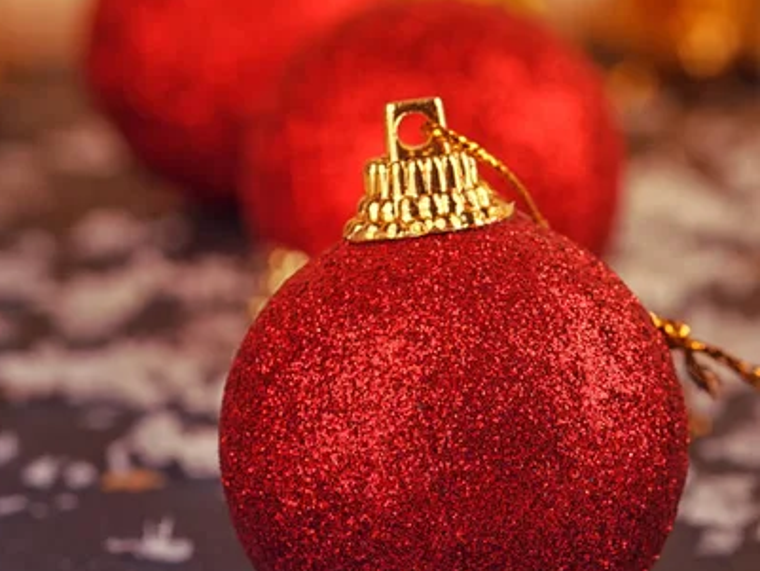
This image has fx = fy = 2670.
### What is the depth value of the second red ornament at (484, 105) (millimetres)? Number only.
429

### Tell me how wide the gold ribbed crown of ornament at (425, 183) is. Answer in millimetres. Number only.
20

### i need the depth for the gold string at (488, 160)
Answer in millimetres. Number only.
336

